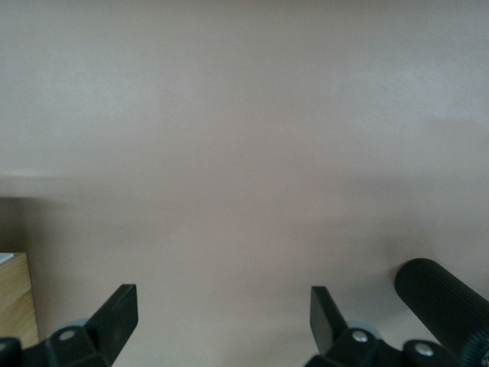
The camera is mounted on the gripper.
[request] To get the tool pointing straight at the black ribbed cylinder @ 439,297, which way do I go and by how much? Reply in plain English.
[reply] 31.7cm to the right and 15.1cm down should do it.
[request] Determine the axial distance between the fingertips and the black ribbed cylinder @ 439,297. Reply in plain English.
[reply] I'd say 27.7cm.
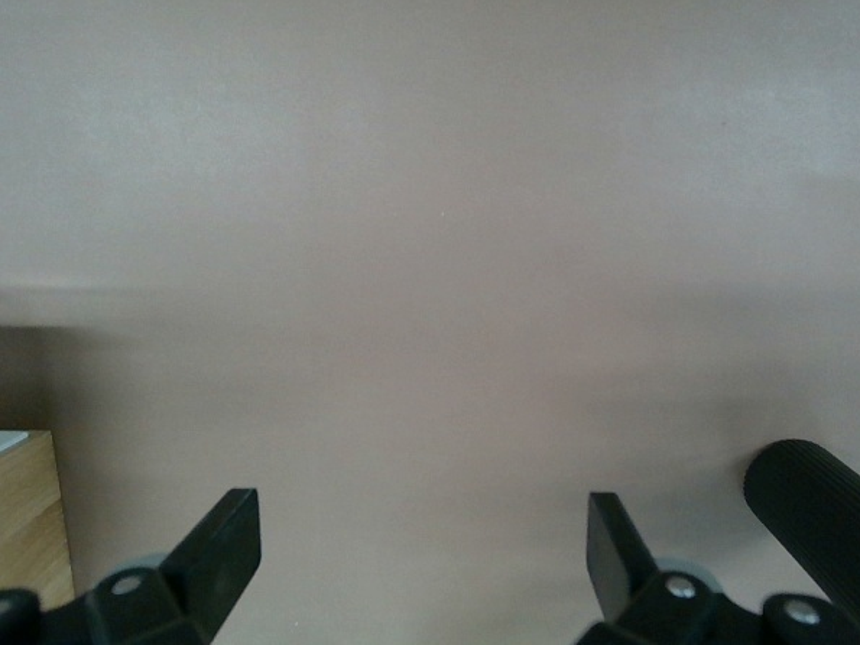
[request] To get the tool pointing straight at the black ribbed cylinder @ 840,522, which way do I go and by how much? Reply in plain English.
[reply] 31.6cm to the right and 15.2cm down should do it.
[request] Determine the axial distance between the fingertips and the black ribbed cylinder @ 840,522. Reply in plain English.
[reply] I'd say 26.5cm.
